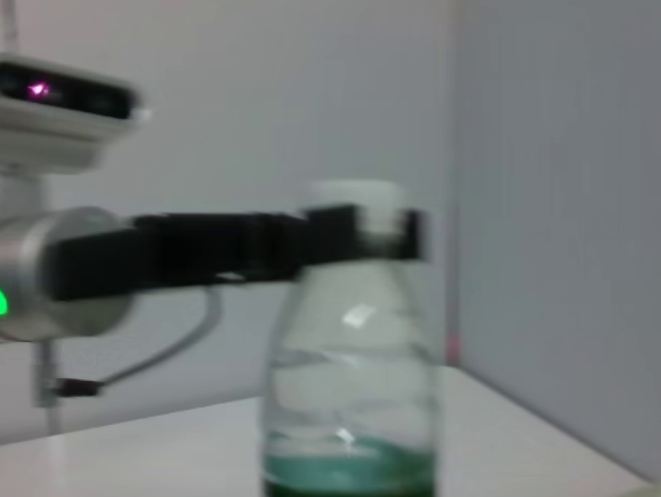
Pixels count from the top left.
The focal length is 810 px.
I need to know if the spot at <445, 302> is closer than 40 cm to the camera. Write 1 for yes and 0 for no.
0
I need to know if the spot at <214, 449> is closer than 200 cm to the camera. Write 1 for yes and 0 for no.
1
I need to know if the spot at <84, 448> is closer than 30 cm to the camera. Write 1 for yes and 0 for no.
0
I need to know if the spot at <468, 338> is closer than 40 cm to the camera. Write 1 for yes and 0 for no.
0
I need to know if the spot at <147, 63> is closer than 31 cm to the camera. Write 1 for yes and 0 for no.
0
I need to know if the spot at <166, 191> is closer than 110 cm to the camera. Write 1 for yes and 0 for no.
1
